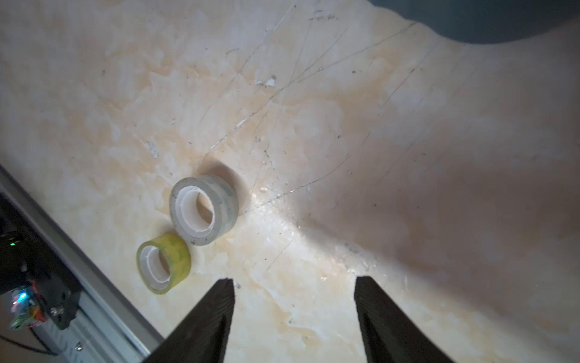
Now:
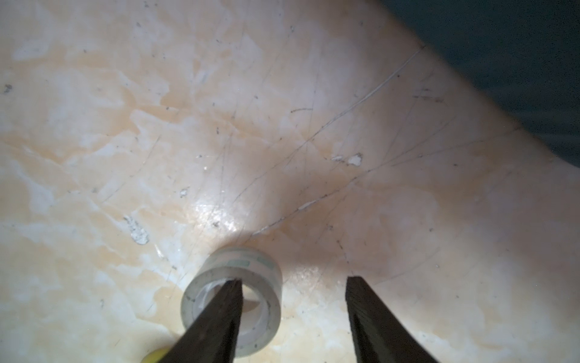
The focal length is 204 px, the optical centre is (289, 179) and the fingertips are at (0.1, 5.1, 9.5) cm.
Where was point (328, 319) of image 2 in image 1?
[264, 219]
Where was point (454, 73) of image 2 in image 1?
out of view
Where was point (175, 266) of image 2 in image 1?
[171, 172]
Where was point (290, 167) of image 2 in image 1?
[229, 95]
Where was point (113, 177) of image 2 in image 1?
[142, 115]
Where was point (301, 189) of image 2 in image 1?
[237, 110]
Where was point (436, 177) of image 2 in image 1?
[337, 86]
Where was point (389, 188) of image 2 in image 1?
[299, 102]
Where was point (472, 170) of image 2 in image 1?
[371, 74]
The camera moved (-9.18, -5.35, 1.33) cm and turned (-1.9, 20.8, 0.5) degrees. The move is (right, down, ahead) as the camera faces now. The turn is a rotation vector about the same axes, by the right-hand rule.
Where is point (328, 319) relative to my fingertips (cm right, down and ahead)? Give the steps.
In image 1: (264, 219)
Lens distortion: small
Corrected for the turn = (264, 219) rotated by (1.9, -20.8, -0.5) degrees = (182, 217)
Parallax in x = 182 − 328 = -146 px
Pixels from centre = 182 − 289 = -107 px
Depth = (focal length × move right − pixels from centre × move ahead) ÷ parallax = (204 × (-9.18) − (-107) × 1.33) ÷ (-146) = (-1872.72 − (-142.31)) ÷ (-146) = -1730.41 ÷ (-146) = 11.9 cm
Right of the camera ≈ 2.3 cm
Down from the camera ≈ 7.7 cm
Offset = (right, down, depth) − fingertips = (2.3, 7.7, 11.9) − (0.1, 5.1, 9.5) = (2.2, 2.6, 2.4) cm
Between the fingers? no
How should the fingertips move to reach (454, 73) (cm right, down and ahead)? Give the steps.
In image 1: out of view, so can't triangulate
Estimated depth ≈ 9.7 cm
Right of the camera ≈ 7.9 cm
Down from the camera ≈ -4.7 cm
Offset = (right, down, depth) − fingertips = (7.9, -4.7, 9.7) − (0.1, 5.1, 9.5) = (7.8, -9.8, 0.2) cm
Between the fingers? no
